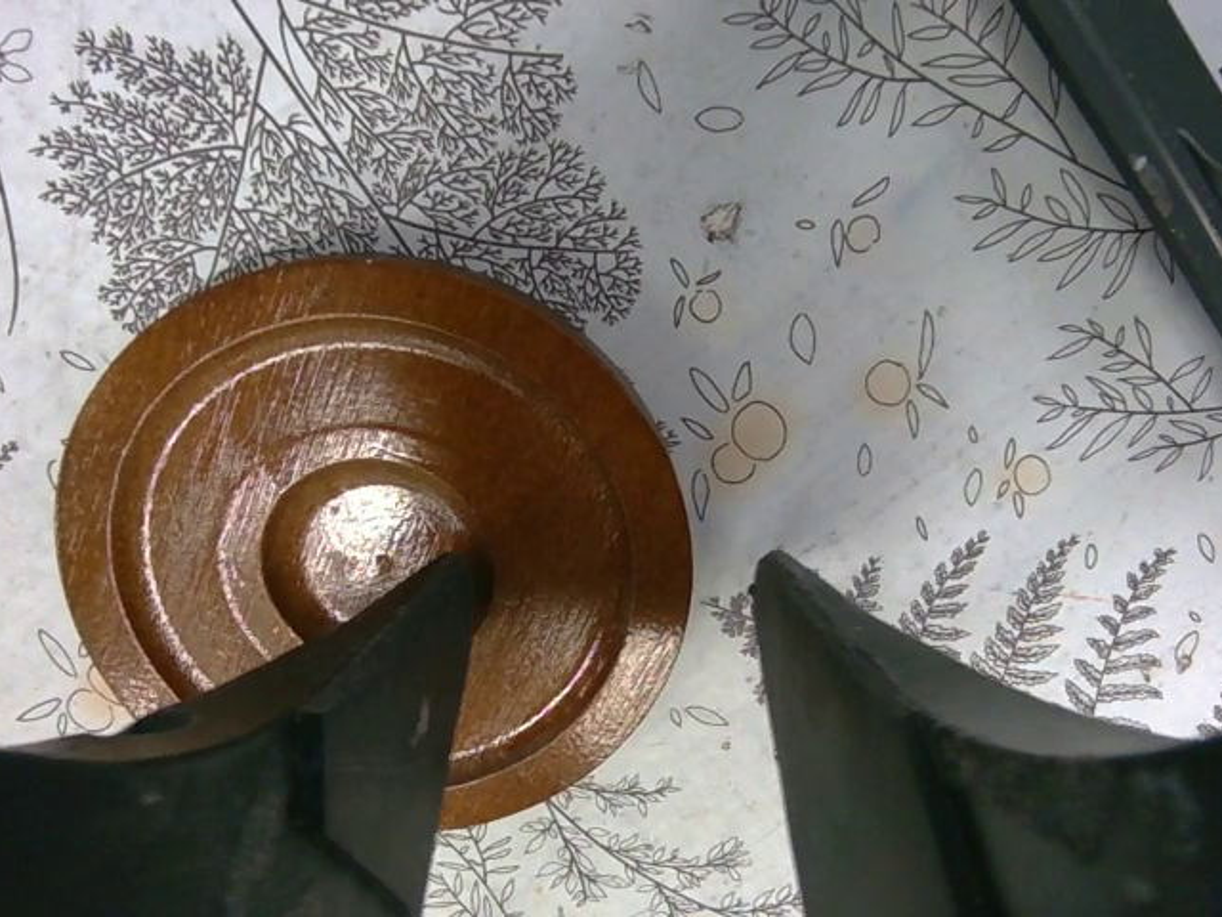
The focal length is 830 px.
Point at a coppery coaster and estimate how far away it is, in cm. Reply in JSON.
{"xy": [358, 419], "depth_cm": 13.7}
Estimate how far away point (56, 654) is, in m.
0.16
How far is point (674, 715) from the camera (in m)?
0.17
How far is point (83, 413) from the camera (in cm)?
13.7
